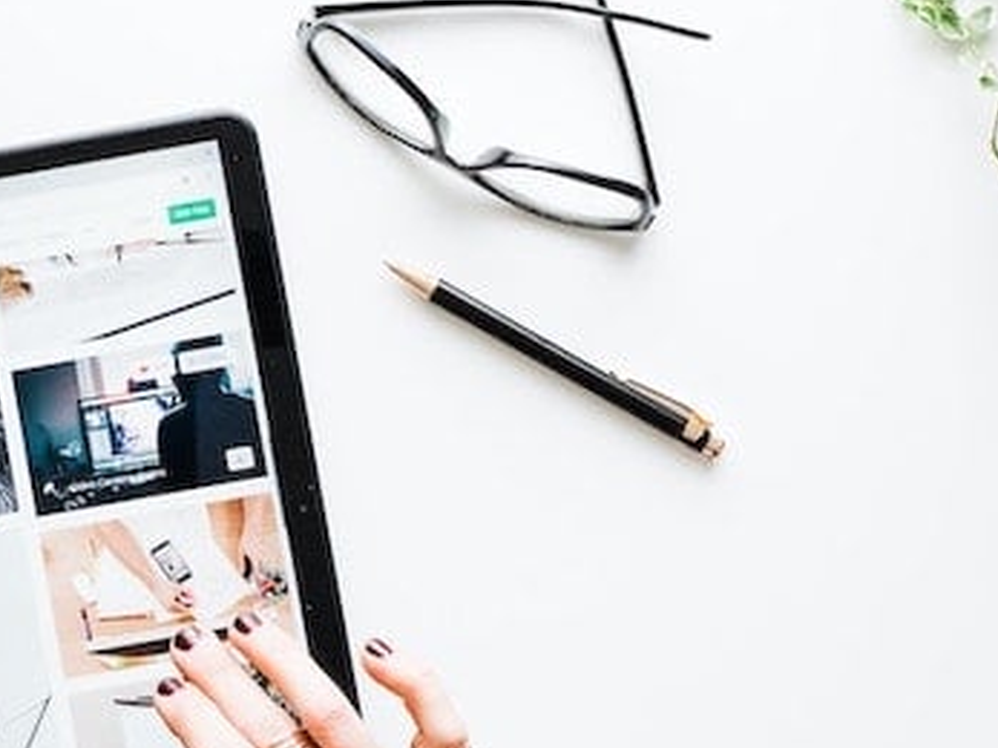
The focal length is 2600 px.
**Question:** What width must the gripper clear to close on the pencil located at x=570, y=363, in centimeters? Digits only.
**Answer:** 1.0

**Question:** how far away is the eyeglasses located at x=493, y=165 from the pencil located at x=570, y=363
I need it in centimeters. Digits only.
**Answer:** 7.5

